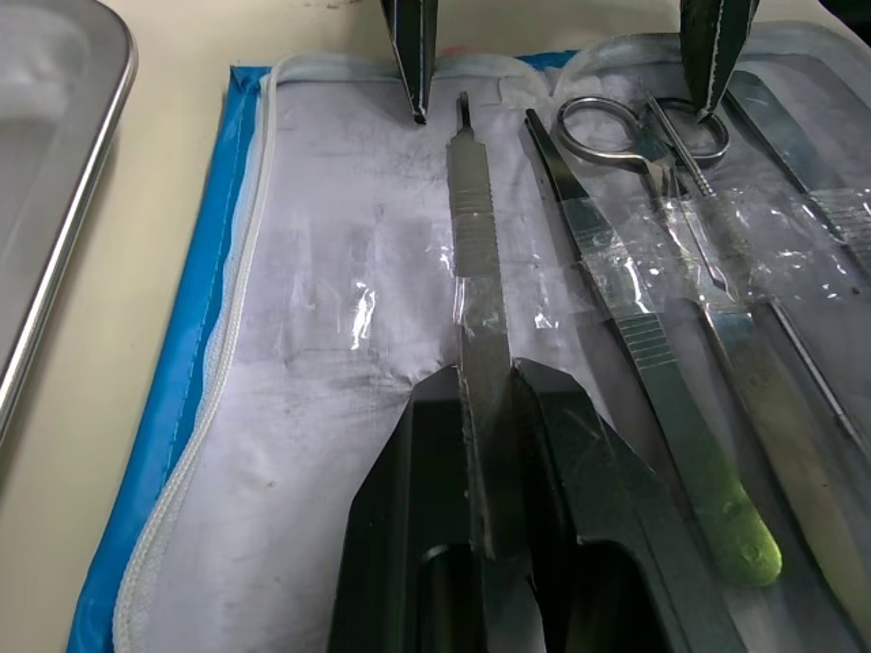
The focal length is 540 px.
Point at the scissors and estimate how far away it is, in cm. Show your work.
Pixel: (655, 157)
Edge pixels: (574, 98), (707, 167)
Apparent size = sqrt((707 - 574)^2 + (167 - 98)^2) = 150 px
Physical size ≈ 3.9 cm
Distance from the camera = focal length * physical size / apparent size = 540 * 3.9 / 150 = 14.0 cm
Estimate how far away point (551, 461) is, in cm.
6.7
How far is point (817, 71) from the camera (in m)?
0.151
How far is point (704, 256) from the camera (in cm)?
11.5
